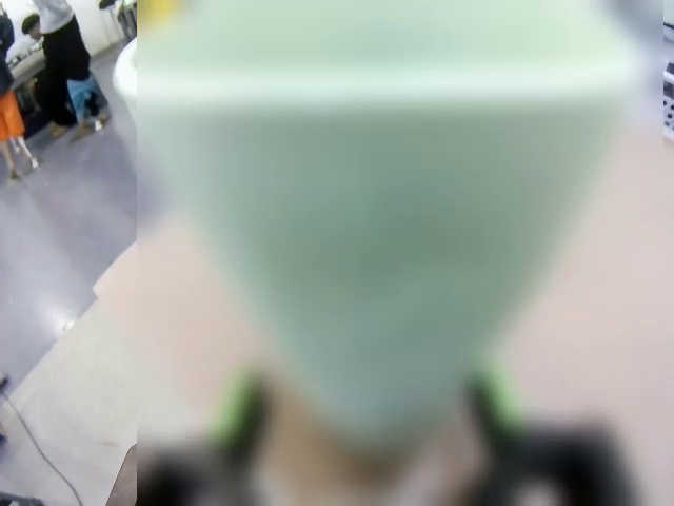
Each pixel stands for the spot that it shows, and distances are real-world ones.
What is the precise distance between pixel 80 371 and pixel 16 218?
1482mm

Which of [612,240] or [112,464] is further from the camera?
[112,464]

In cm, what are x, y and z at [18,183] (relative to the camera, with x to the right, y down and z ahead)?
(-240.2, -56.3, 211.5)

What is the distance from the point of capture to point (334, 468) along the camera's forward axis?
15.3 centimetres

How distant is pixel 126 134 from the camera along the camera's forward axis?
221.1cm

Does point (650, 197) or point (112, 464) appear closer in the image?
point (650, 197)

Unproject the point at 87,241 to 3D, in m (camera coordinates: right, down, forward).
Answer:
(-1.203, -0.081, 1.571)

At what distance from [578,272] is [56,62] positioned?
126.63 inches

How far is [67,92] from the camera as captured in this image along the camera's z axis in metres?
2.258

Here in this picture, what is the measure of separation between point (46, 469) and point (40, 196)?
70.37 inches

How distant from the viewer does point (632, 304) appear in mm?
185

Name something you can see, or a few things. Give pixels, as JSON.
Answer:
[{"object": "blurred cup", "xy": [379, 211]}]

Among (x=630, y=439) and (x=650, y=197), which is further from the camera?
(x=650, y=197)

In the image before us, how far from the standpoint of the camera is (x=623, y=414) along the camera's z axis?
14.5cm

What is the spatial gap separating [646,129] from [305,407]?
0.441 metres

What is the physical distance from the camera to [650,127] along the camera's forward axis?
12.25 inches

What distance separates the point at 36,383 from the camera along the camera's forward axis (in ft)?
3.640

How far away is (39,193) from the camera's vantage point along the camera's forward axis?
6.392 ft
